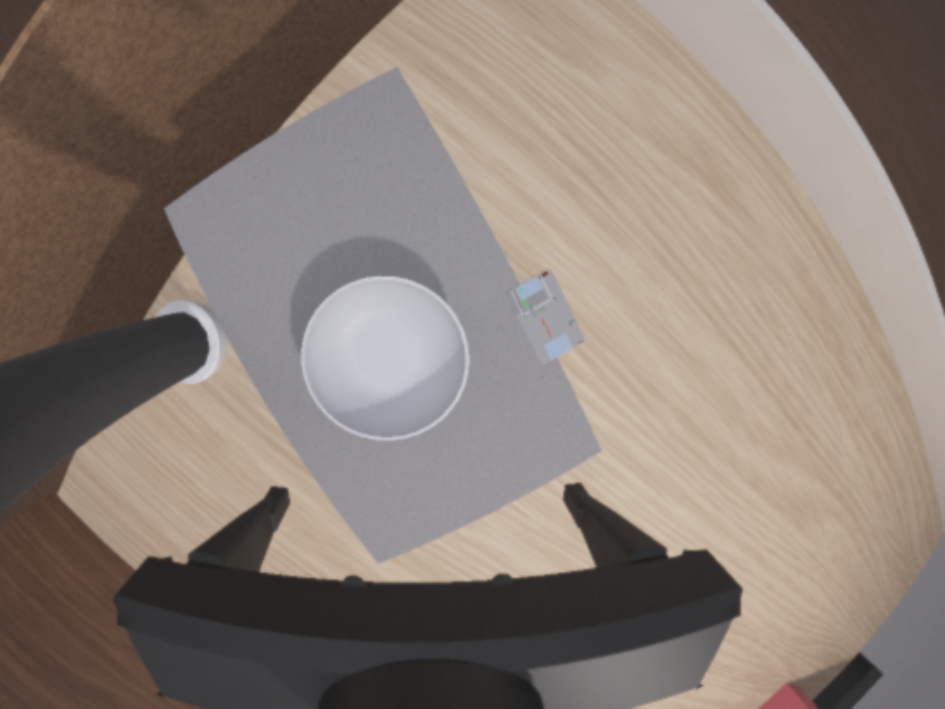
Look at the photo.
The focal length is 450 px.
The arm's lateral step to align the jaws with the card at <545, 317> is twelve centimetres to the right.
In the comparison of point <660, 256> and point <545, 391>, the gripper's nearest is point <545, 391>.
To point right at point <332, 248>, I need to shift nine centimetres to the left and nine centimetres up.
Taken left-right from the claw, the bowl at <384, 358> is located four centimetres to the left.
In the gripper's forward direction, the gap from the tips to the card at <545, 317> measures thirty centimetres.
